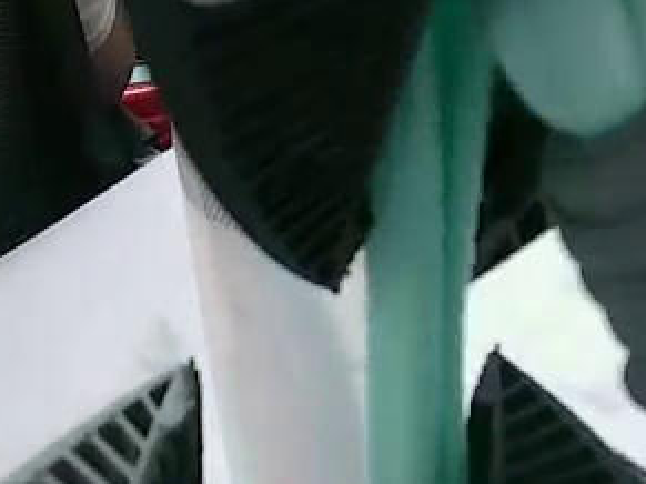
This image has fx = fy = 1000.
| depth to point (300, 25) | 7.9 cm |
| point (63, 482) camera range | 10.2 cm |
| point (54, 425) distance from viewpoint | 34.7 cm |
| depth order point (45, 132) vs point (298, 23) - farther | point (45, 132) |
| point (140, 480) camera depth | 10.4 cm |
